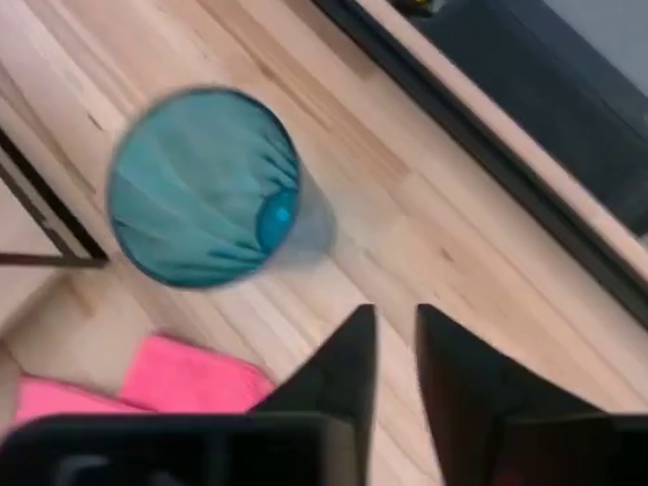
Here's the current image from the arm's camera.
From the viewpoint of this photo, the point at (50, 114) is 405 mm away.
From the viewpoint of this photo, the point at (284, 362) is 343 mm away.
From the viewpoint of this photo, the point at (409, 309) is 326 mm away.
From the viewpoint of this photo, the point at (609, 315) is 296 mm away.
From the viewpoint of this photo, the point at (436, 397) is 85 mm away.
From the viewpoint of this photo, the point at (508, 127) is 314 mm away.
